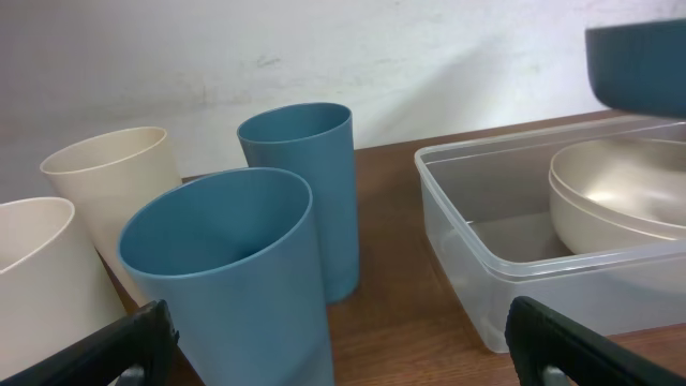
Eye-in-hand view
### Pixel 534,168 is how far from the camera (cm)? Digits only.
38.1

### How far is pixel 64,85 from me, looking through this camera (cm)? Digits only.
53.6

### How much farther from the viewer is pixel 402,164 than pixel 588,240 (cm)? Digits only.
26.5

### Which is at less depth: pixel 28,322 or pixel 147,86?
pixel 28,322

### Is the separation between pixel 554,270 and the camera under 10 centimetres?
no

